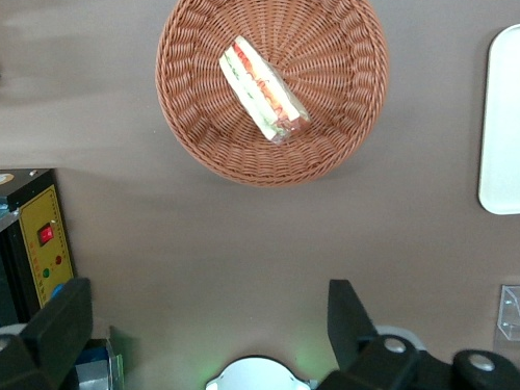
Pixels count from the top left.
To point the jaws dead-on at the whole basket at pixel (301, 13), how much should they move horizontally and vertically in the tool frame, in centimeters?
8.9 to the right, 17.5 up
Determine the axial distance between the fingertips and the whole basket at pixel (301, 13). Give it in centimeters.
39.1
